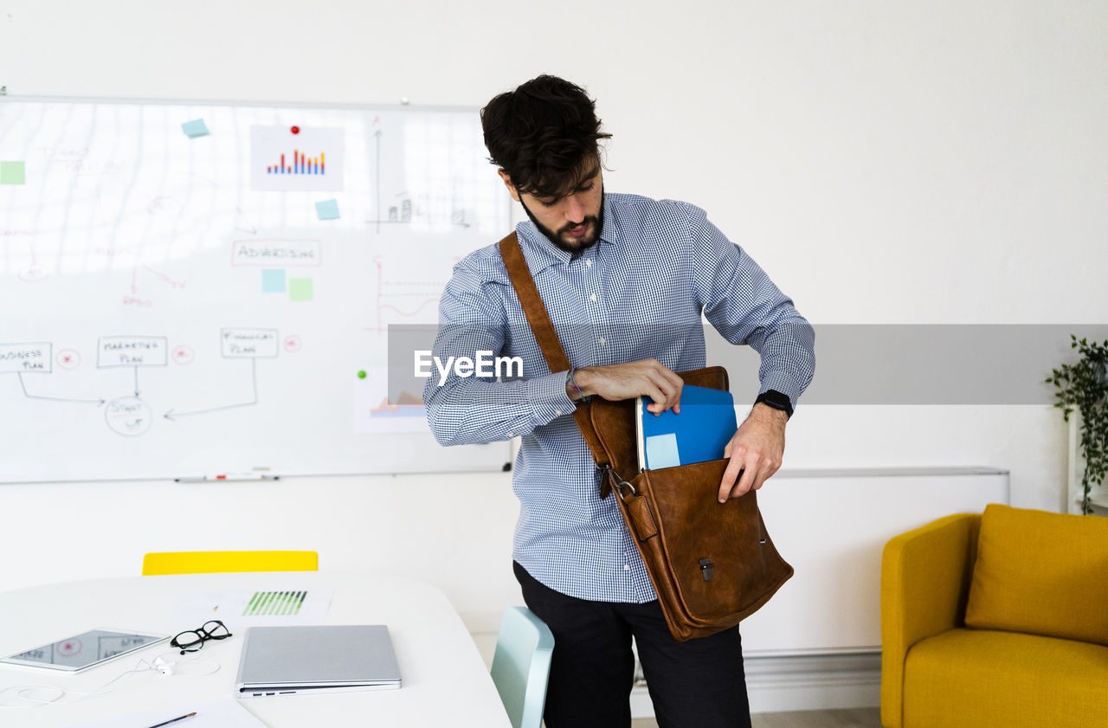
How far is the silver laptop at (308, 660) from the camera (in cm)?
128.9
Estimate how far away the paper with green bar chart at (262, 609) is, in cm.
161.3
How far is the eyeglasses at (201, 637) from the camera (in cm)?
142.6
